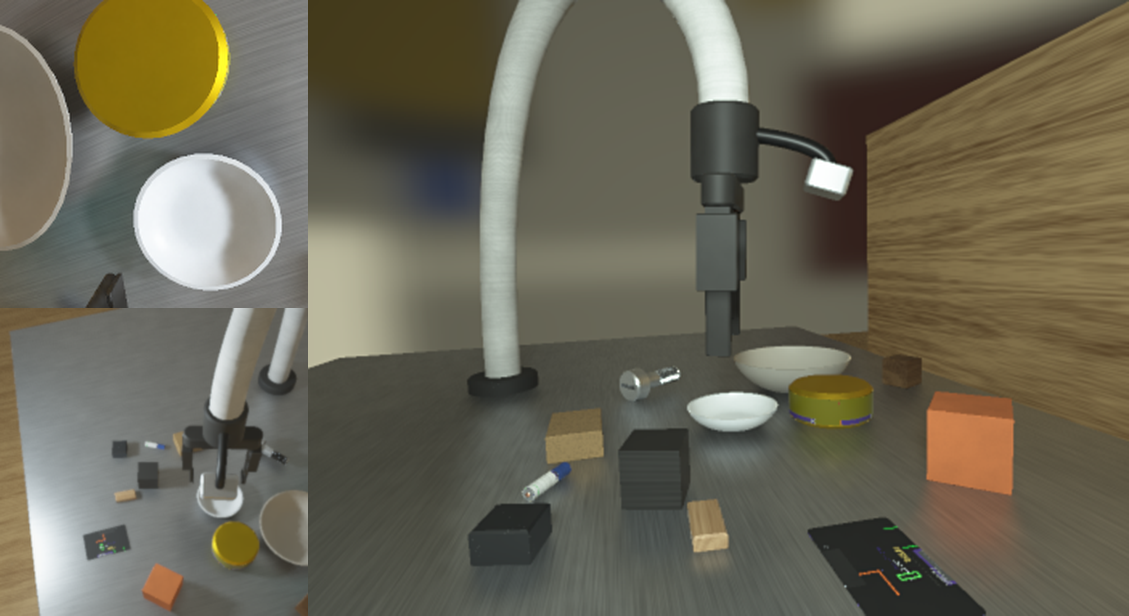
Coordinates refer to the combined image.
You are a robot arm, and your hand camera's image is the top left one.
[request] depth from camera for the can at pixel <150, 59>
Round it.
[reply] 18 cm
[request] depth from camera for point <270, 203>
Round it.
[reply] 20 cm
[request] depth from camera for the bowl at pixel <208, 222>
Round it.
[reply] 23 cm
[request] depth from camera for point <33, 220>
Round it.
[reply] 24 cm
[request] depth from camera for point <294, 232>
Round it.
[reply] 22 cm
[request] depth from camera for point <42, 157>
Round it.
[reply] 25 cm
